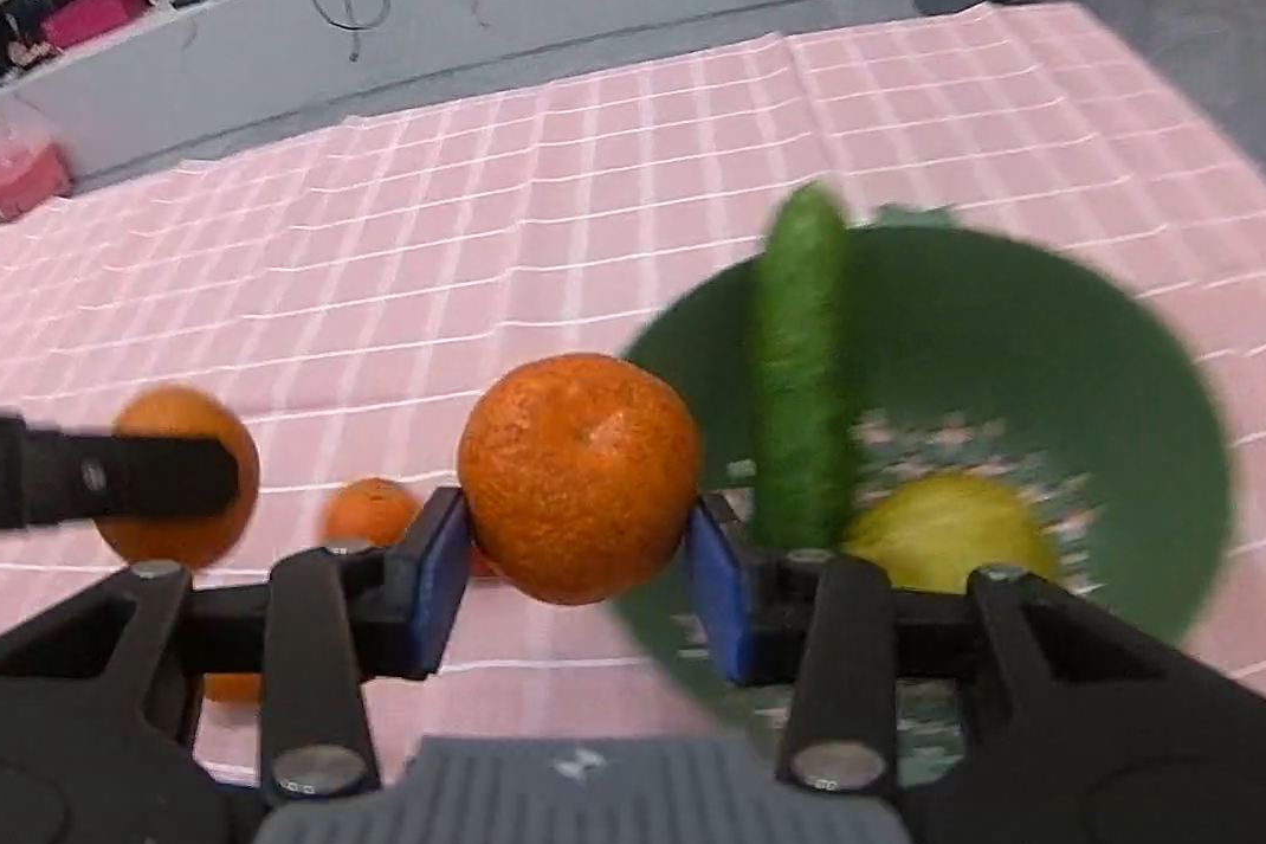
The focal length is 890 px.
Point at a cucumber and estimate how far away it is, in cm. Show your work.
Pixel: (799, 375)
Edges: (750, 366), (851, 366)
Apparent size = 851 - 750 = 101 px
True size ~ 3.2 cm
Depth = focal length * true size / apparent size = 890 * 3.2 / 101 = 28.2 cm
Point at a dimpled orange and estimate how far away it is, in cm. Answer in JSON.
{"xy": [577, 475], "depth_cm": 13.0}
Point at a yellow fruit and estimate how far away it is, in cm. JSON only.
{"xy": [949, 529], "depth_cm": 22.6}
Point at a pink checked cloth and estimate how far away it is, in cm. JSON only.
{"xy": [475, 240], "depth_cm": 51.7}
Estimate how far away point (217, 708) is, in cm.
30.2
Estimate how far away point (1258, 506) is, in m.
0.253
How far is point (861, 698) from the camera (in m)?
0.066
